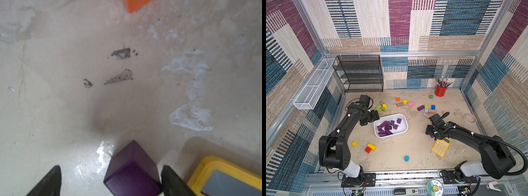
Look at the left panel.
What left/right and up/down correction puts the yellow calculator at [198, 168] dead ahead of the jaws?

I'd say 0.064 meters to the right and 0.000 meters up.

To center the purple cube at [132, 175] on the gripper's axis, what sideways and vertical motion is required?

About 0.014 meters to the right and 0.003 meters up.

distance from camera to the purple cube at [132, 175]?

It's roughly 0.093 meters from the lens.

